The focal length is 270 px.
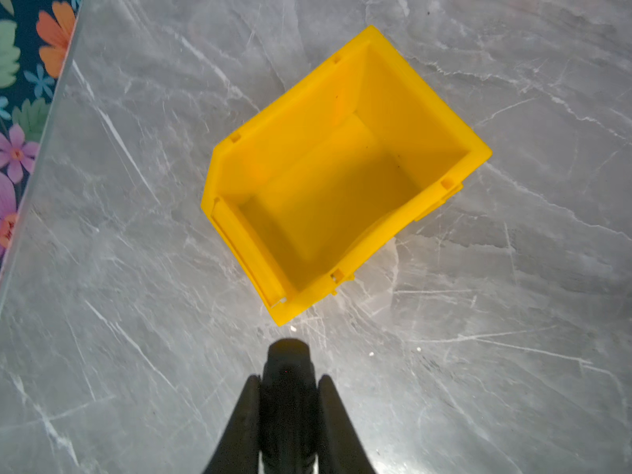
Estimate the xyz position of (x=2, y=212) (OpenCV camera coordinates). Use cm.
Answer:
(-34.1, -2.5, 25.8)

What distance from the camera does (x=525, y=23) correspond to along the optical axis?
0.934 feet

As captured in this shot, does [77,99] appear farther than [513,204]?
Yes

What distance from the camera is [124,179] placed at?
262mm

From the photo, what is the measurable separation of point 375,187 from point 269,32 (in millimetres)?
199

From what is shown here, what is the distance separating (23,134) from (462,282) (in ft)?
1.568

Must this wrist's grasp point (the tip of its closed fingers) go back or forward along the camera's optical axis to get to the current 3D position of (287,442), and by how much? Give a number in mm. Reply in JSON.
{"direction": "back", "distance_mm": 21}

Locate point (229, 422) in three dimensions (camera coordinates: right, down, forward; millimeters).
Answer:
(-24, 47, 70)

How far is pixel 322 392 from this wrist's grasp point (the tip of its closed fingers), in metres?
0.018

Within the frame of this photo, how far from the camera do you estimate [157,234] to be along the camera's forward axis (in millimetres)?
250

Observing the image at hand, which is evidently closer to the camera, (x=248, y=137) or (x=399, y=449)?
(x=248, y=137)

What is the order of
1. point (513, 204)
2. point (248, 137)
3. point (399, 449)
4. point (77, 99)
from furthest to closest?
point (77, 99) → point (513, 204) → point (399, 449) → point (248, 137)

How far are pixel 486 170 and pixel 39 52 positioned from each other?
49.5 centimetres

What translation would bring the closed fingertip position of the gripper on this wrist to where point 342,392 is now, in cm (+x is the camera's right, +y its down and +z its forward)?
(3.0, 7.0, 13.1)

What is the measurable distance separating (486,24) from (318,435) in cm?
37.0

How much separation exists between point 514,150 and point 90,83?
1.480ft

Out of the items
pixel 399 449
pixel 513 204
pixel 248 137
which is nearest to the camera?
pixel 248 137

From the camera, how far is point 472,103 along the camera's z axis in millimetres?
269

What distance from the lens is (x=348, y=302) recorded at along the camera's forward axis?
0.236 metres

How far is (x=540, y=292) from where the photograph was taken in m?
0.240

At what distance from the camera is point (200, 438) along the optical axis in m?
0.218

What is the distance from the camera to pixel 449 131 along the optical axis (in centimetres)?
17.9

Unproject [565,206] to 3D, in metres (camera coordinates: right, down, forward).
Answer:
(0.216, -0.024, 0.252)

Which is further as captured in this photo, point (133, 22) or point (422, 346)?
point (133, 22)

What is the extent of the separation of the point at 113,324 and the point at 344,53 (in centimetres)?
29.4

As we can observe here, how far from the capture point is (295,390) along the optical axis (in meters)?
0.078

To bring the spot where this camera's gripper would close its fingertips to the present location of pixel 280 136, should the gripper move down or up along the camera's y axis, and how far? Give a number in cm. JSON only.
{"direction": "up", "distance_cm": 12.7}
